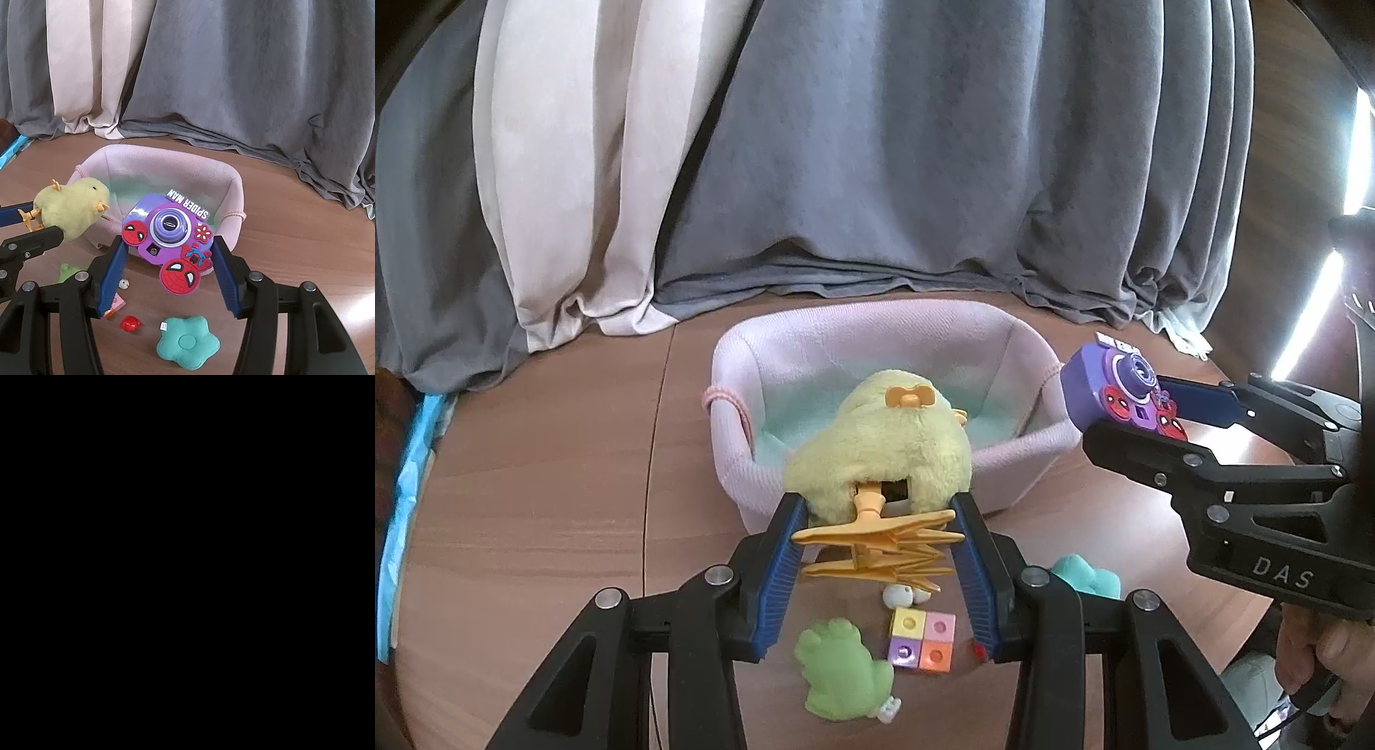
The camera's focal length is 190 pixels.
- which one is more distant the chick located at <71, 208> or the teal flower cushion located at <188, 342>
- The teal flower cushion is further.
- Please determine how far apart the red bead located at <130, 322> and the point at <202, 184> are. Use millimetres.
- It's about 213 millimetres.
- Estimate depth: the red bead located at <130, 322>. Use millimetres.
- Estimated at 178 millimetres.
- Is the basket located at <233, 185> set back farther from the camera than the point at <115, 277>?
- Yes
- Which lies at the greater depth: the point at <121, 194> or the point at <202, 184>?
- The point at <121, 194> is the farther one.
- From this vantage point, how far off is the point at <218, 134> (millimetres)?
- Roughly 508 millimetres.
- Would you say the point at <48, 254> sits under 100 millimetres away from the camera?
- No
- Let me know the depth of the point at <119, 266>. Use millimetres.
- Somewhere near 91 millimetres.
